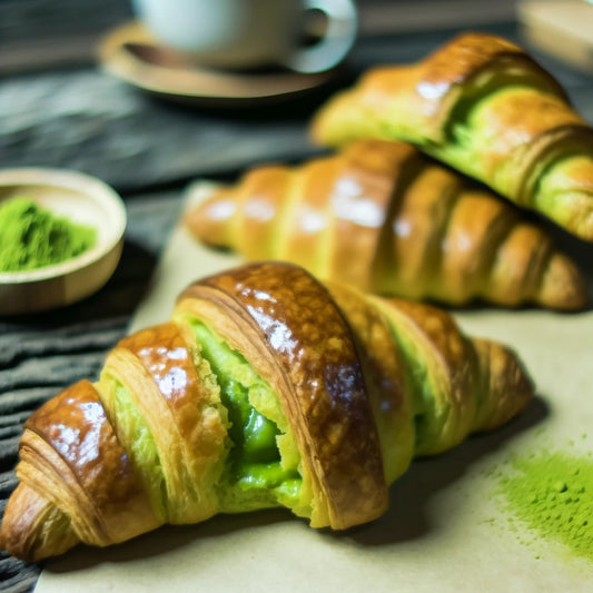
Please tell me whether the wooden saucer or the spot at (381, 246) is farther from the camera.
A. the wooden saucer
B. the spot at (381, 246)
A. the wooden saucer
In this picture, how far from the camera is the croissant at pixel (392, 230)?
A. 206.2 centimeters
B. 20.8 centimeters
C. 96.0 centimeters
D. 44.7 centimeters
D. 44.7 centimeters
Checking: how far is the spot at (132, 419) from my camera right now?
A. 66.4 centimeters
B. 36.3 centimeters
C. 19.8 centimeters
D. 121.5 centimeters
B. 36.3 centimeters
